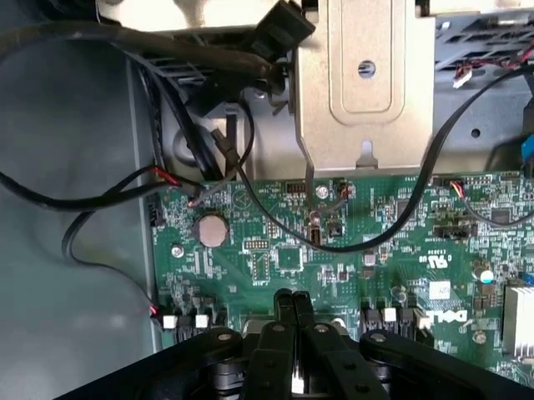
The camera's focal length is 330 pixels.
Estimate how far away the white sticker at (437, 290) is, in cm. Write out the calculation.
Physical span ~ 1.3 cm
Edges: (429, 290), (450, 290)
Apparent span = 450 - 429 = 21 px
Distance from the camera = focal length * physical span / apparent span = 330 * 1.3 / 21 = 20.4 cm
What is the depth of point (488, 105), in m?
0.21
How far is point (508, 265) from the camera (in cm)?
20.6
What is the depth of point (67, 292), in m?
0.13
